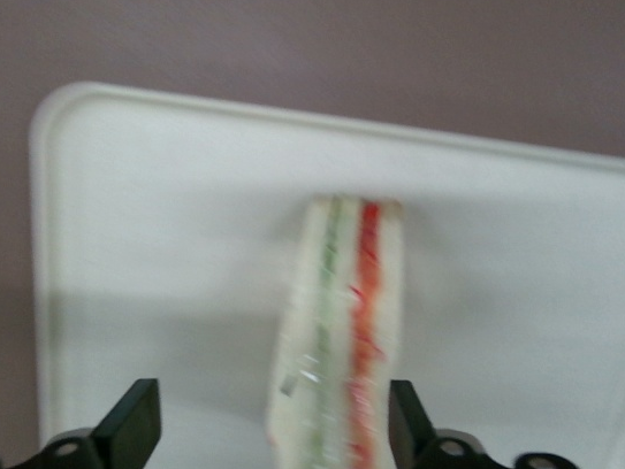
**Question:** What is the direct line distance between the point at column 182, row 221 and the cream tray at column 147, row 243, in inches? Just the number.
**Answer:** 1.0

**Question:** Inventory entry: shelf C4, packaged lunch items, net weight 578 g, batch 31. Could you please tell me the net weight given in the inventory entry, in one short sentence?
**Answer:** The net weight given is 578 g.

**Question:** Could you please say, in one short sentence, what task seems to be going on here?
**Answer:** The gripper seems to be picking up or placing a wrapped sandwich on a tray.

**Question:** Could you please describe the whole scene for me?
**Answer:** A wrapped item that looks like a sandwich, with pale layers and green and red fillings, lies on a whitish tray with rounded corners. Two dark gripper fingers reach in from the bottom of the picture, and a plain brownish surface shows beyond the tray. The image is somewhat blurry.

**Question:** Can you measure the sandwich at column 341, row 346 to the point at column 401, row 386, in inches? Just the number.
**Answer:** 2.7

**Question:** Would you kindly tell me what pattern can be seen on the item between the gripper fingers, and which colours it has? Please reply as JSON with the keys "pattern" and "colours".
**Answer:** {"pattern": "lengthwise stripes", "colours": ["cream", "green", "red"]}

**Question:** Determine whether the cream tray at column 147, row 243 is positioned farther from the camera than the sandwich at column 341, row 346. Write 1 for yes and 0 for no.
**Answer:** 1

